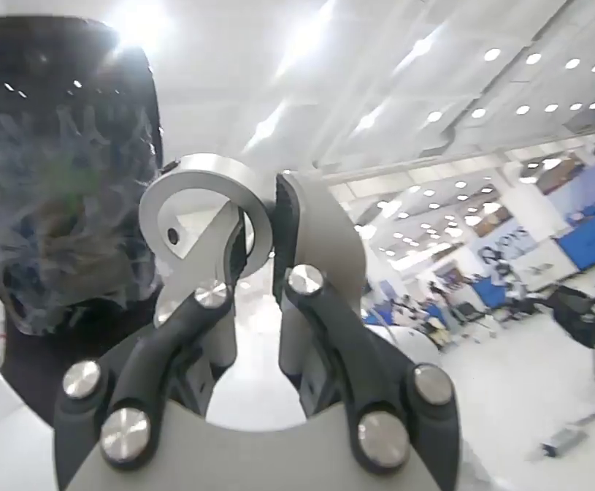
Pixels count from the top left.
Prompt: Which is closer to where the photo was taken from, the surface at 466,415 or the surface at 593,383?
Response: surface at 593,383

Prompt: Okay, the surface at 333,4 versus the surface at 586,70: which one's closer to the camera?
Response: surface at 333,4

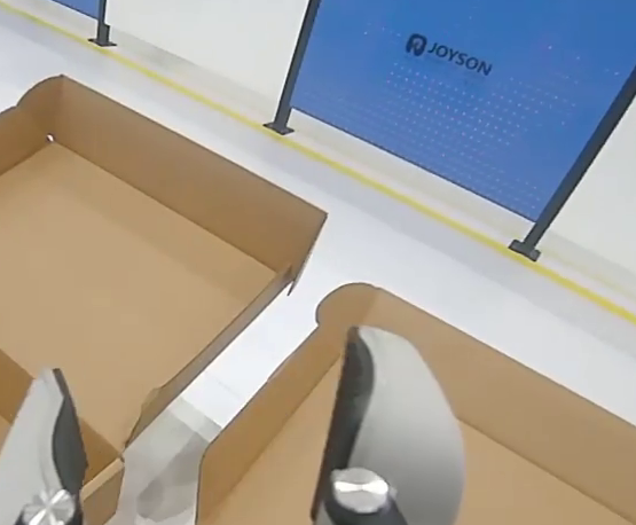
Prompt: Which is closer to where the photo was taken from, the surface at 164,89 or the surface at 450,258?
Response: surface at 450,258

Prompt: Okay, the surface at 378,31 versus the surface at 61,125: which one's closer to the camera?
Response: surface at 61,125

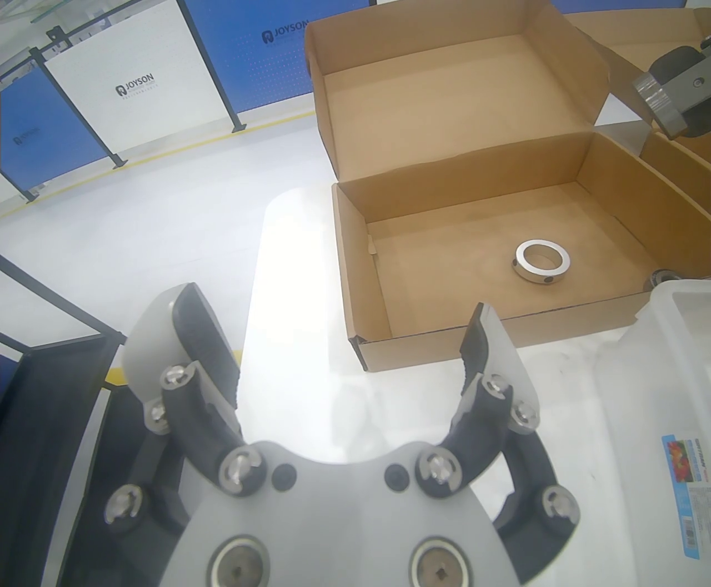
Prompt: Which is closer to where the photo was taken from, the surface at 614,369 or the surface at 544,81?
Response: surface at 614,369

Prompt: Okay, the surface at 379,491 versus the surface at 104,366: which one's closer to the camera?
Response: surface at 379,491

